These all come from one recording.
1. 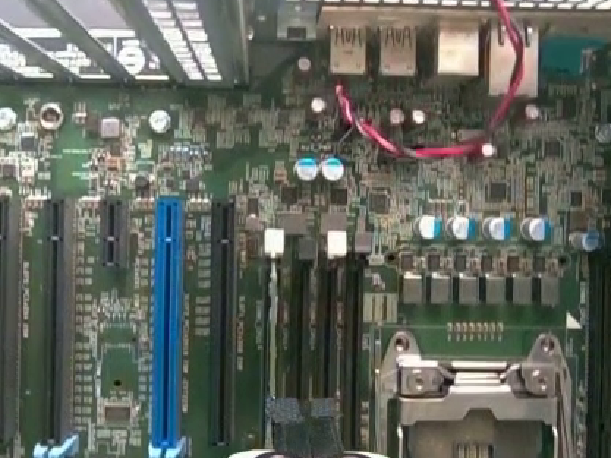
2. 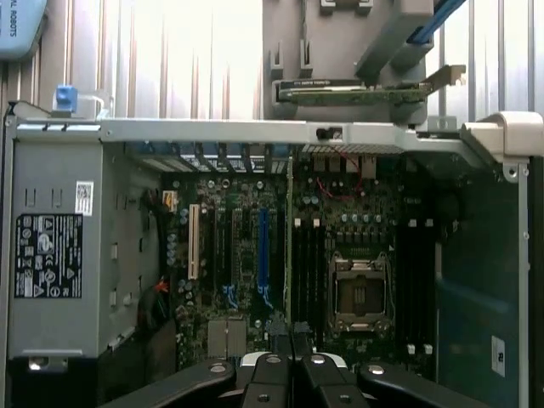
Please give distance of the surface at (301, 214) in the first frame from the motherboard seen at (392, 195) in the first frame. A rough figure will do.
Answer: 4 centimetres
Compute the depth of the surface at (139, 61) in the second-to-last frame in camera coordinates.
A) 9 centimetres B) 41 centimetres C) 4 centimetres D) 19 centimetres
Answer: D) 19 centimetres
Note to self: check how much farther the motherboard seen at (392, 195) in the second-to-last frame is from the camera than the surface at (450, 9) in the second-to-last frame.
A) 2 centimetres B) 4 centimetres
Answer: B) 4 centimetres
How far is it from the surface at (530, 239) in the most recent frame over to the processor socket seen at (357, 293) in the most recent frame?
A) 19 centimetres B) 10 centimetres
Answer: A) 19 centimetres
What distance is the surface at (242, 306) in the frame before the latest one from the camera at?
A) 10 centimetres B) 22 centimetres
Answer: B) 22 centimetres
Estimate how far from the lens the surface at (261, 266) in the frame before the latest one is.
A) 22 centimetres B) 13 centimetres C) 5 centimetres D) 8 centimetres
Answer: A) 22 centimetres
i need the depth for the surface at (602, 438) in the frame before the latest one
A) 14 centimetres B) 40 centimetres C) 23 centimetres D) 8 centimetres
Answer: C) 23 centimetres
